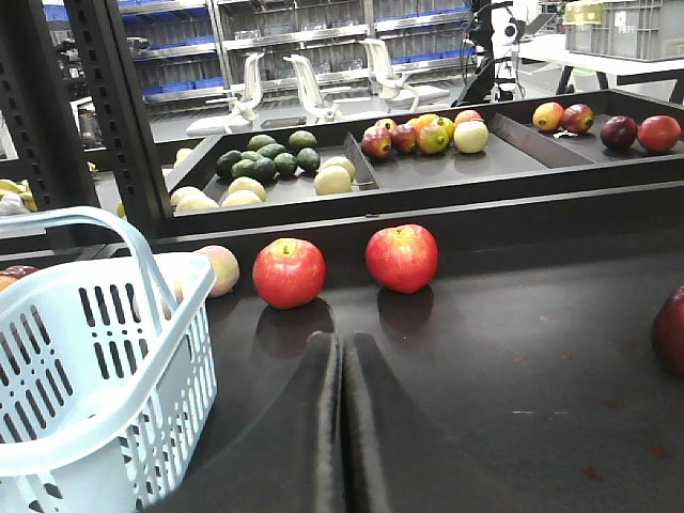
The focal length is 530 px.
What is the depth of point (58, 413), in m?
0.54
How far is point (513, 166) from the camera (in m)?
1.21
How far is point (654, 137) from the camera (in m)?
1.13
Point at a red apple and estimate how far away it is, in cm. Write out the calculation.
Location: (402, 253)
Edges: (366, 259), (437, 259)
Apparent size = 437 - 366 = 71 px
True size ≈ 9.6 cm
Distance = focal length * true size / apparent size = 530 * 9.6 / 71 = 71.7 cm
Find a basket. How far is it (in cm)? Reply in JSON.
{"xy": [108, 382], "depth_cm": 58.5}
